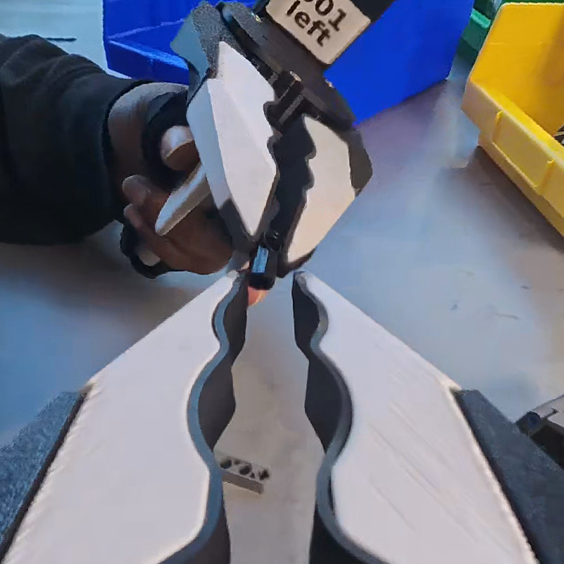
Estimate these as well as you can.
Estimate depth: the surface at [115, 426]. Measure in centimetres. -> I'd say 8.5 centimetres.
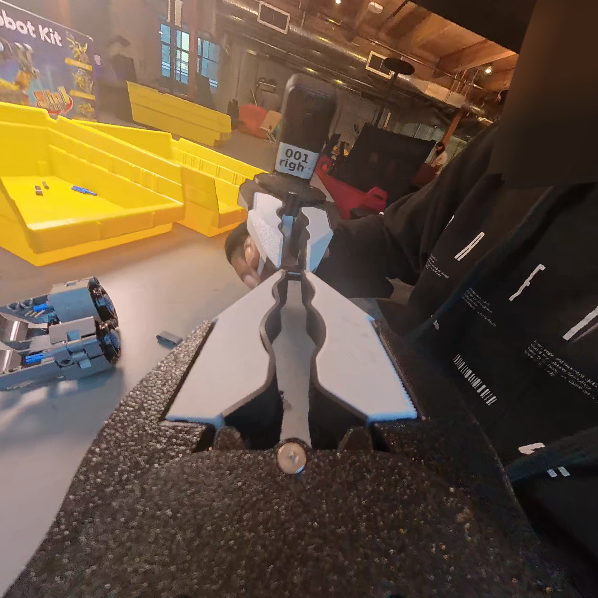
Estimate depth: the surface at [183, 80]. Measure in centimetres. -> I'd say 394.6 centimetres.
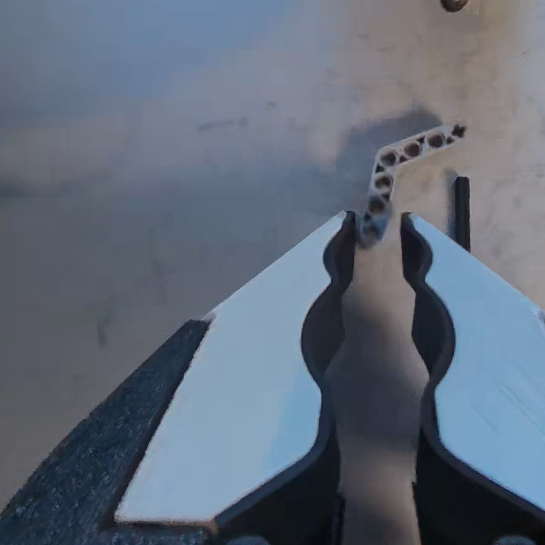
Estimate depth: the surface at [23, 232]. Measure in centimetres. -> I'd say 17.0 centimetres.
